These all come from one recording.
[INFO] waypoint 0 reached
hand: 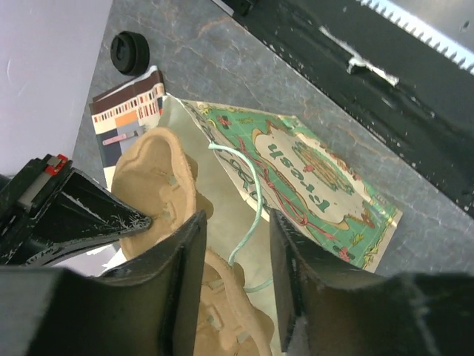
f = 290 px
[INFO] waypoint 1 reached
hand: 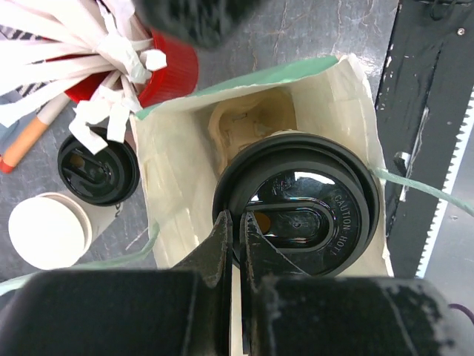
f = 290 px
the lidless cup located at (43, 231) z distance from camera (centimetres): 32.5
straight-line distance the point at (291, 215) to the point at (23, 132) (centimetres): 44.6
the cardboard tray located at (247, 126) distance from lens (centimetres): 35.4
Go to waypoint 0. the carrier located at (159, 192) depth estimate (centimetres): 27.7
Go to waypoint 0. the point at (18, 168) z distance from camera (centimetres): 85.7
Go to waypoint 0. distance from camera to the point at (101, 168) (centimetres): 81.7
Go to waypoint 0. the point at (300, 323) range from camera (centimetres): 7.1
